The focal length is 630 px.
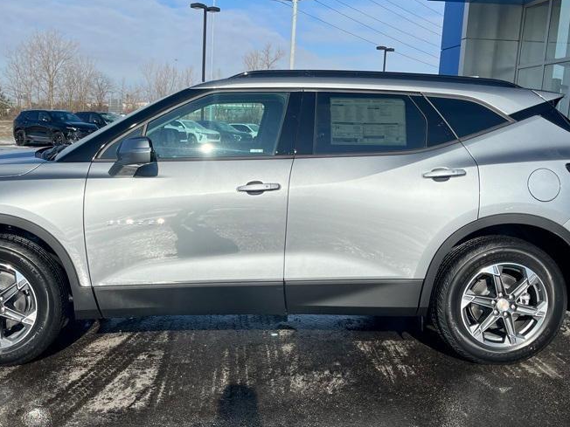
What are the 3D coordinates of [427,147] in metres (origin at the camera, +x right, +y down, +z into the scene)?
(0.92, -0.43, 4.18)

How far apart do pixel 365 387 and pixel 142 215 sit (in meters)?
1.75

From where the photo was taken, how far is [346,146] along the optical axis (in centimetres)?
414

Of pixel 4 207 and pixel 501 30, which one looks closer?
pixel 4 207

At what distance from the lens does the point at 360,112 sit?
13.8ft

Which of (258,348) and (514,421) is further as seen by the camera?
(258,348)

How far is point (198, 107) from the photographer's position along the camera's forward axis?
163 inches

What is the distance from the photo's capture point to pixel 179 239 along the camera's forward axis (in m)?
3.87

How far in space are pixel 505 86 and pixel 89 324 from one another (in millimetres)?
3556

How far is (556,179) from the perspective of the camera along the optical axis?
416cm

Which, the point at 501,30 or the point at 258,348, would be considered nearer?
the point at 258,348

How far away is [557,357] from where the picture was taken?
4591 mm

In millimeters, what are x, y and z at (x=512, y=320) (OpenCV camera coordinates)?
(1509, 714, 4274)

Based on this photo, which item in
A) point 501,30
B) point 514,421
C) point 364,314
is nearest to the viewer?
point 514,421

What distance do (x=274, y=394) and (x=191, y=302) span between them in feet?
2.56

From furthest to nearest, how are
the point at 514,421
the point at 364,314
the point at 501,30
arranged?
the point at 501,30 → the point at 364,314 → the point at 514,421

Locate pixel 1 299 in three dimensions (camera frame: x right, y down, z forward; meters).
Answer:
(-1.81, 0.55, 3.85)

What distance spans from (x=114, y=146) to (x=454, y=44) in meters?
11.4

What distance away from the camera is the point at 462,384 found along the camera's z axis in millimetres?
4005

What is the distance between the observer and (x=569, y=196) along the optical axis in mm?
4164

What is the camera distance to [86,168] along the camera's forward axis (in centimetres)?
388

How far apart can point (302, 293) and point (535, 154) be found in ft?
5.76

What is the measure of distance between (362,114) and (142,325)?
2.35 metres
